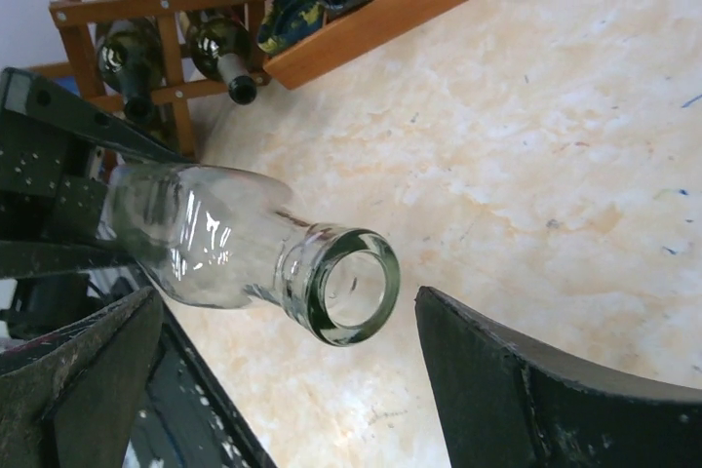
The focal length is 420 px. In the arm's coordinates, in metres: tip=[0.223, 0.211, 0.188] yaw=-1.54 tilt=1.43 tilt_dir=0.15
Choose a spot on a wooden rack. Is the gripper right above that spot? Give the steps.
Wooden rack: at (68, 21)
Where the gripper would land: (289, 295)
Gap right in the image ≈ -0.262 m
Gap up in the image ≈ 0.353 m
Image right, in the arm's axes = (cos(yaw), sin(yaw)) = (cos(-1.54), sin(-1.54)) = (0.031, -1.000)
Image up, in the arm's axes = (-sin(yaw), cos(yaw)) = (1.000, 0.031)
Move = gap right * image right + gap up * image up = -0.262 * (0.031, -1.000) + 0.353 * (1.000, 0.031) = (0.345, 0.273) m
Target = tip + move = (0.223, 0.211) + (0.345, 0.273) = (0.568, 0.484) m
Length of the move = sqrt(0.345^2 + 0.273^2) = 0.440 m
Lined up (within 0.02 m)? 0.440 >= 0.02, so no
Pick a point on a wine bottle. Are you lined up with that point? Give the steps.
Wine bottle: at (129, 46)
Where the gripper would land: (289, 295)
Gap right in the image ≈ -0.239 m
Gap up in the image ≈ 0.354 m
Image right, in the arm's axes = (cos(yaw), sin(yaw)) = (cos(-1.54), sin(-1.54)) = (0.031, -1.000)
Image up, in the arm's axes = (-sin(yaw), cos(yaw)) = (1.000, 0.031)
Move = gap right * image right + gap up * image up = -0.239 * (0.031, -1.000) + 0.354 * (1.000, 0.031) = (0.347, 0.250) m
Target = tip + move = (0.223, 0.211) + (0.347, 0.250) = (0.570, 0.461) m
Length of the move = sqrt(0.347^2 + 0.250^2) = 0.428 m
Lined up (within 0.02 m)? 0.428 >= 0.02, so no
